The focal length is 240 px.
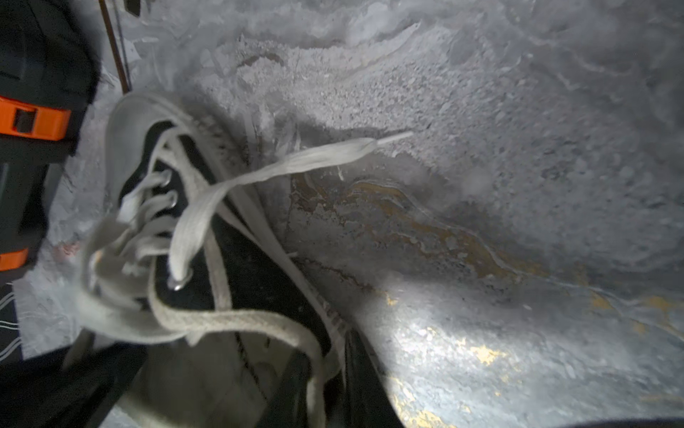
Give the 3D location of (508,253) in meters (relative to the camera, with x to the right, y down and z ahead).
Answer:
(0.078, 0.018, 0.105)

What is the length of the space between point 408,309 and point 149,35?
28.8cm

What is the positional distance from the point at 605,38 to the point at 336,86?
110mm

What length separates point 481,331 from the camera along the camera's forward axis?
0.111 metres

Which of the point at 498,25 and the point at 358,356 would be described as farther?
the point at 498,25

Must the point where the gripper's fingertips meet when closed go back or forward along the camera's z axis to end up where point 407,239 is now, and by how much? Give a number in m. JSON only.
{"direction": "forward", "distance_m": 0.028}

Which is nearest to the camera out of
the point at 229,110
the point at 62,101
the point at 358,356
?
the point at 358,356

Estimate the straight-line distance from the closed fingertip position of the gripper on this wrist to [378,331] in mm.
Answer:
47

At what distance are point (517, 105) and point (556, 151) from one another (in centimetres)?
2.3

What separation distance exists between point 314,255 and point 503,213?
0.100 metres

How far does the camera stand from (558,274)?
98mm

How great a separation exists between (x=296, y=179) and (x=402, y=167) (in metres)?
0.065

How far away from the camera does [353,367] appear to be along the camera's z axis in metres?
0.074

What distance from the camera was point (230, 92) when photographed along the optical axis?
17.0cm

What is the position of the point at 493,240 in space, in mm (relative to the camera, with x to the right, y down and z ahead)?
(73, 13, 107)

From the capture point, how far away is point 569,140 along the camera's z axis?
9.5 centimetres

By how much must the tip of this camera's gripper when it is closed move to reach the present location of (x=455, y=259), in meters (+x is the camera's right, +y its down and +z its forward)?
(0.059, -0.028, 0.019)

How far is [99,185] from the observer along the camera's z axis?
0.855ft

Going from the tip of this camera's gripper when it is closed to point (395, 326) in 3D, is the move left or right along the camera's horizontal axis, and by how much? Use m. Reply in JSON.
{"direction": "right", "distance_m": 0.034}

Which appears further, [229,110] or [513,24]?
[229,110]

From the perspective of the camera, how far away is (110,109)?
24.3 cm

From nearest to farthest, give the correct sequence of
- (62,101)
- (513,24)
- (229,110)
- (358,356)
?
(358,356) < (513,24) < (229,110) < (62,101)

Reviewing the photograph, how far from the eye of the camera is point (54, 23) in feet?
0.740

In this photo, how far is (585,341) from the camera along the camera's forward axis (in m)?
0.096

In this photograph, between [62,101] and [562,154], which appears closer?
[562,154]

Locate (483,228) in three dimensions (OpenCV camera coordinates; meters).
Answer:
(0.069, 0.008, 0.109)

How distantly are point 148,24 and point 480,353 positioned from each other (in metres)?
0.327
